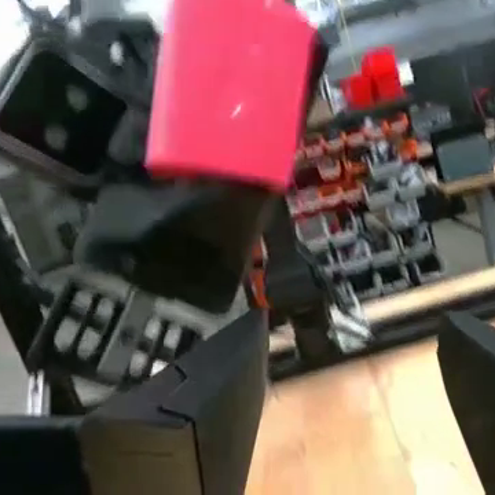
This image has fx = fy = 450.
How far do you have to raise or lower the gripper, in its own frame, to point straight at the pink cube at column 233, row 84? Round it.
Up 0.06 m.
Lateral shift needed to align the end effector with the pink cube at column 233, row 84? Round it.
Left 0.03 m.
